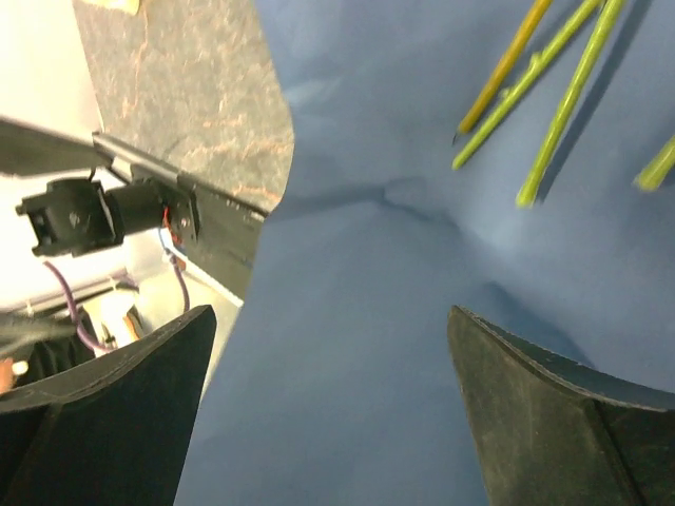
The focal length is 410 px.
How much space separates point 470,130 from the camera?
204 mm

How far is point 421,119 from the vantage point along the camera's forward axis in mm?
223

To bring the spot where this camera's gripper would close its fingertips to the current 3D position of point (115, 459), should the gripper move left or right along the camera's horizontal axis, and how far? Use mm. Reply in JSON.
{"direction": "left", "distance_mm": 42}

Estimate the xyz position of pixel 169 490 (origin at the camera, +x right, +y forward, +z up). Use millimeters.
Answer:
(-44, 108, -63)

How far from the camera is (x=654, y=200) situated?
0.512ft

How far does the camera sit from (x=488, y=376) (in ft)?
0.360

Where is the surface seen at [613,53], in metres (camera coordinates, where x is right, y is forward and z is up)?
(0.103, 0.152, 0.075)

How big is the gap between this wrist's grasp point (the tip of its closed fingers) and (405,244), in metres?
0.101

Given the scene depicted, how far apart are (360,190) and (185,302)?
1.467ft

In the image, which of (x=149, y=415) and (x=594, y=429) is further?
(x=149, y=415)

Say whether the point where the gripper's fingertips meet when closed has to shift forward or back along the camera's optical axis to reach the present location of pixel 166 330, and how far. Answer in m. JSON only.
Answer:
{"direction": "back", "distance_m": 0.034}

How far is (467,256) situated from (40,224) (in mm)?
451

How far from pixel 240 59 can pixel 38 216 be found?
0.295 metres

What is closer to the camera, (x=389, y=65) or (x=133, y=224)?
(x=389, y=65)

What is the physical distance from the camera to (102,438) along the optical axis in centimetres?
7.7

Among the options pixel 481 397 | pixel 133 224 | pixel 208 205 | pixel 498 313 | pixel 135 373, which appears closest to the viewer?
pixel 135 373

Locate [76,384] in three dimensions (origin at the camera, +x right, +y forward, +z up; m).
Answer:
(-0.050, 0.079, -0.025)

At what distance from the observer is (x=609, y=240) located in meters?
0.173

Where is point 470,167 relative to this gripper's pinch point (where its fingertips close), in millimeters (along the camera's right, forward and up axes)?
(71, 62, 65)

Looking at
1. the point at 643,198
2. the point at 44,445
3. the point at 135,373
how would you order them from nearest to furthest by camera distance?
the point at 44,445 < the point at 135,373 < the point at 643,198

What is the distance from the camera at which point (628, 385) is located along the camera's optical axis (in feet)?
0.252

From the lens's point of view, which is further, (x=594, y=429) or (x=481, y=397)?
(x=481, y=397)

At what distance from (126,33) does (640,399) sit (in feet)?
1.944

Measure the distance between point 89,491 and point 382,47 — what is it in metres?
0.231

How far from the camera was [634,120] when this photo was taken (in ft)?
0.502

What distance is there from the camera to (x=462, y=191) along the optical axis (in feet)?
0.719
